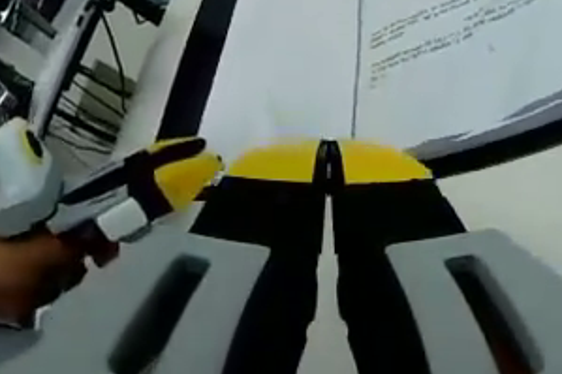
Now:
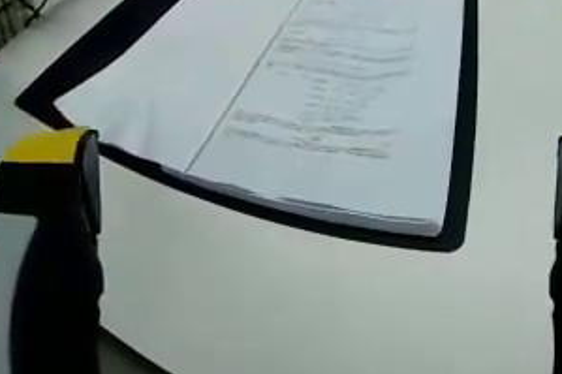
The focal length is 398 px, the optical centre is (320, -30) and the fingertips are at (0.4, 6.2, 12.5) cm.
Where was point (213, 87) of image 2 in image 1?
[329, 35]
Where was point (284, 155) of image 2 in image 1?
[474, 46]
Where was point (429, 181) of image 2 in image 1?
out of view
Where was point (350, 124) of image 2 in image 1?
out of view
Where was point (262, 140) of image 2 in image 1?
[428, 50]
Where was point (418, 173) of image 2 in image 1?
out of view
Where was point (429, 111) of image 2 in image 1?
out of view
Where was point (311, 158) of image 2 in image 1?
[514, 26]
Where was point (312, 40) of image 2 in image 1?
out of view
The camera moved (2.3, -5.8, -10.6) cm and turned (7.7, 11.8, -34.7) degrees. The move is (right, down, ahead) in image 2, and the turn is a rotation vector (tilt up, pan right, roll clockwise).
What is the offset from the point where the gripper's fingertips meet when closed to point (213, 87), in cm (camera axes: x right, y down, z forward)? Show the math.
Same point in image 1: (329, 35)
Lens distortion: too large to triangulate
Depth by eye ≈ 34.4 cm
Right of the camera ≈ -9.8 cm
Down from the camera ≈ 10.8 cm
From the fingertips = (right, down, depth) - fingertips = (-9.8, 10.8, 34.4) - (0.4, 6.2, 12.5) = (-10.2, 4.6, 21.9) cm
If I closed now, would that point be between the fingertips? no
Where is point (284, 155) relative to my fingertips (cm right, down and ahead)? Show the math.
Same point in image 1: (474, 46)
Lens distortion: too large to triangulate
Depth by eye ≈ 26.4 cm
Right of the camera ≈ -2.6 cm
Down from the camera ≈ 13.3 cm
From the fingertips = (right, down, depth) - fingertips = (-2.6, 13.3, 26.4) - (0.4, 6.2, 12.5) = (-3.0, 7.1, 13.9) cm
If I closed now, would that point be between the fingertips? no
